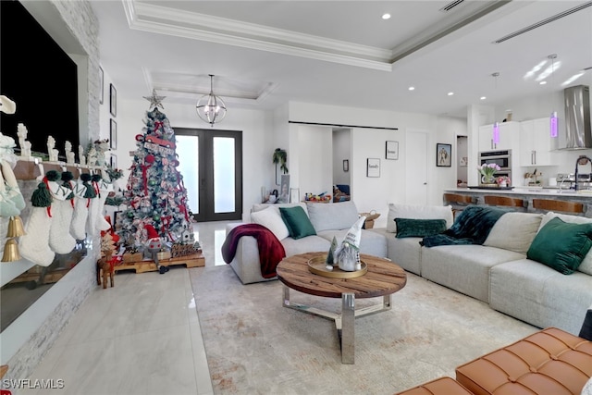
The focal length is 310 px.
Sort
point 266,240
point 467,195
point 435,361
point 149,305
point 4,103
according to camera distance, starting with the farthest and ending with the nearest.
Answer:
1. point 467,195
2. point 266,240
3. point 149,305
4. point 435,361
5. point 4,103

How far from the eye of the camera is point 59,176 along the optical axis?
1.90 m

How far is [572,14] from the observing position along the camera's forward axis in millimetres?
3258

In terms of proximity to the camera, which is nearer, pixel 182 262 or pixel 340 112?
pixel 182 262

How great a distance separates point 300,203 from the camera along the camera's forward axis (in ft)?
14.4

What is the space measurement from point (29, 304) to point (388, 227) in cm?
381

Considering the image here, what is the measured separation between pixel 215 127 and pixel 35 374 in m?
6.34

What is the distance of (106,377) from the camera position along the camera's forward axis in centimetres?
179

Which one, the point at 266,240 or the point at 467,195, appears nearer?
the point at 266,240

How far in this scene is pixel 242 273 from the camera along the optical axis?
10.9 ft

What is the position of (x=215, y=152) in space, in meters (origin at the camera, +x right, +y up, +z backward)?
(-2.00, 1.13, -7.66)

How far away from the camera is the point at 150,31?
3602 millimetres

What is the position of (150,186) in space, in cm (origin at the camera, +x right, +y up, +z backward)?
(-191, 15, -401)

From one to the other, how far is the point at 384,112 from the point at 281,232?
17.5 ft

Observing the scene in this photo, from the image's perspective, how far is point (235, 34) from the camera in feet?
13.1

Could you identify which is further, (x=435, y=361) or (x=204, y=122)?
(x=204, y=122)

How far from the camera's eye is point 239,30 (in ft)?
13.1

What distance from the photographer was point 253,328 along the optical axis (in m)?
2.36

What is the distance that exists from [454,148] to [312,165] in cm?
402

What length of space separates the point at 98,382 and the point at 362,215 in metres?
5.14

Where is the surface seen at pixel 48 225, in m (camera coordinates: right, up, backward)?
(-1.48, -0.17, -1.83)

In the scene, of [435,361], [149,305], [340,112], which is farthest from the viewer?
[340,112]

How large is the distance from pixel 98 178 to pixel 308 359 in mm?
2171
